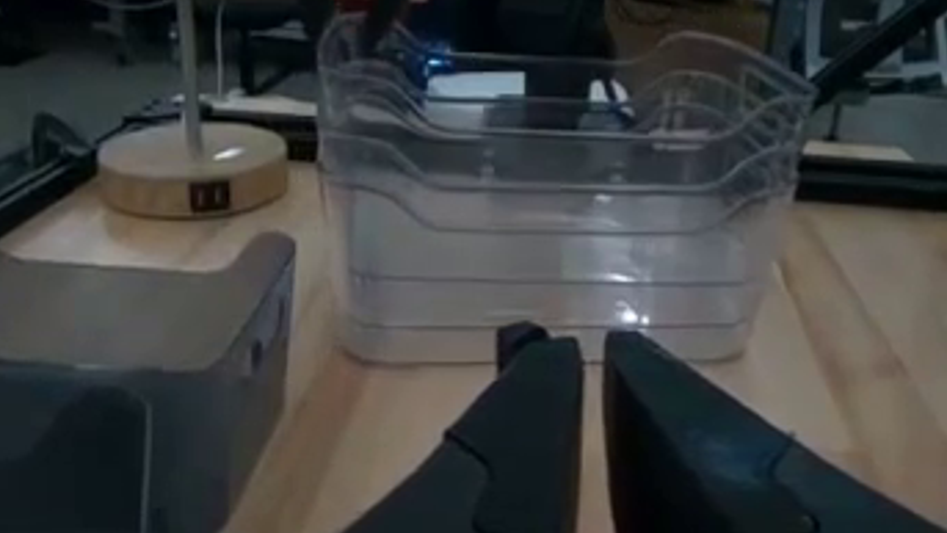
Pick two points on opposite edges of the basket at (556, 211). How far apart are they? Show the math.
True size ≈ 23.4 cm
Edge pixels: (323, 187), (784, 209)
Size in the image = √((784 - 323)² + (209 - 187)²) = 462 px
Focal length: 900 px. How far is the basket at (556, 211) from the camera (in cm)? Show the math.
Depth = focal length × true size / size in the image = 900 × 23.4 / 462 = 45.6 cm
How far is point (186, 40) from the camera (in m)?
0.655
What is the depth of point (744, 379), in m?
0.494
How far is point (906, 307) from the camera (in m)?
0.582
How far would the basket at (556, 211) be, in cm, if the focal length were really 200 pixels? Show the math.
Depth = focal length × true size / size in the image = 200 × 23.4 / 462 = 10.1 cm
